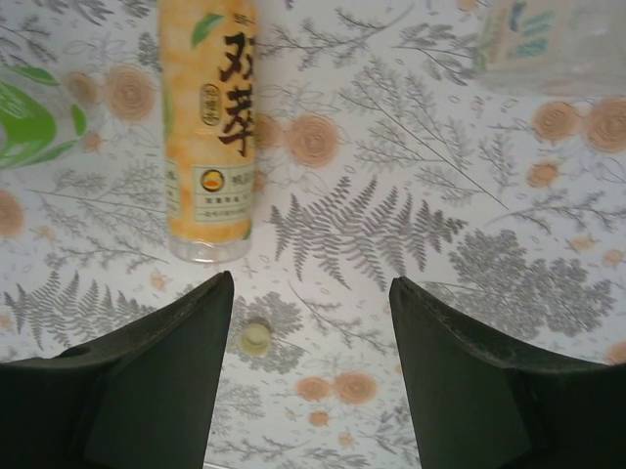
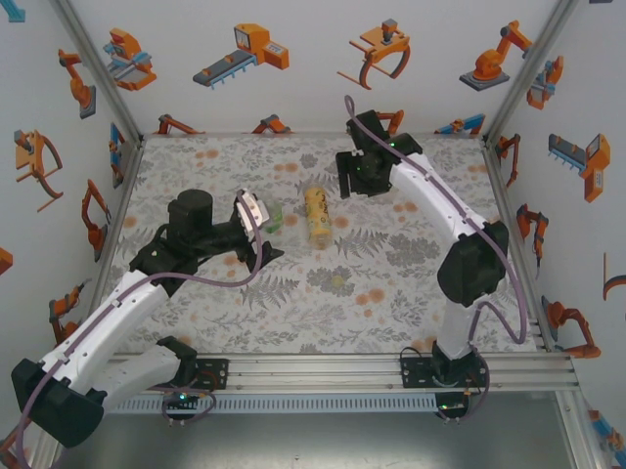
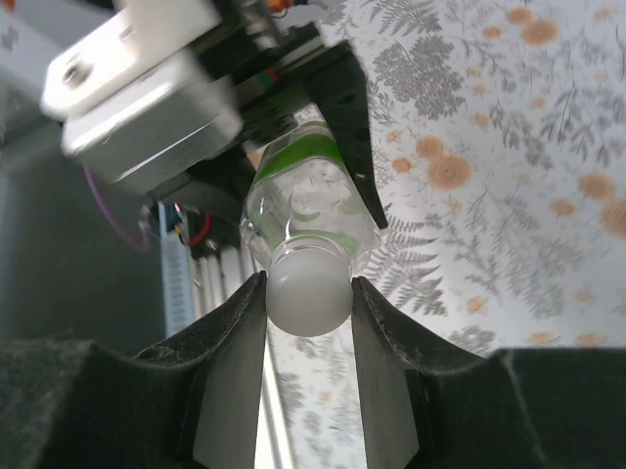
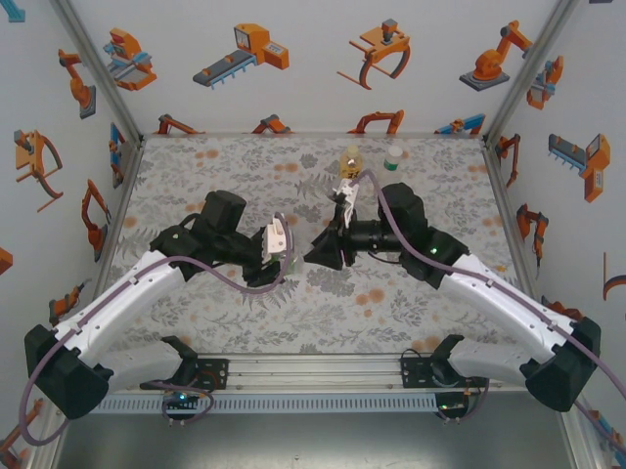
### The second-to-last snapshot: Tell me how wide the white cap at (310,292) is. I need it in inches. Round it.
1 inch.

